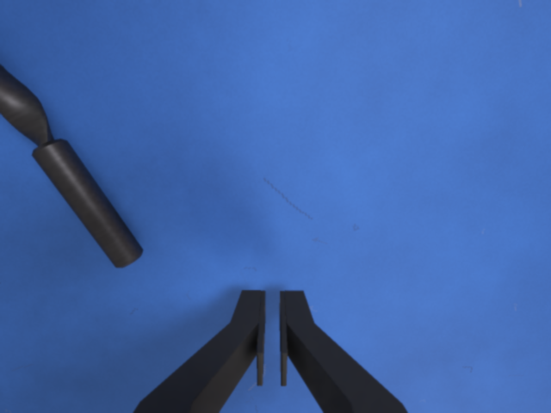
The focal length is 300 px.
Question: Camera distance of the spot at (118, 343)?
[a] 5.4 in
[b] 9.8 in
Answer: a

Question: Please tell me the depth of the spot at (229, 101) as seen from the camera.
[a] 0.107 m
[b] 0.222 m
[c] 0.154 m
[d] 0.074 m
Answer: a

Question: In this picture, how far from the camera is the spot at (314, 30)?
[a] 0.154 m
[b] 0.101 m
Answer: b

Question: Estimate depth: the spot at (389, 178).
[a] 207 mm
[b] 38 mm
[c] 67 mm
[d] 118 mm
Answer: d

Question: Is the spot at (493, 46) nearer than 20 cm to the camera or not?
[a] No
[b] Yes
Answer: b

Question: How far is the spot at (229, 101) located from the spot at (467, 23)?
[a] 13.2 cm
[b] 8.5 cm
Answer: b

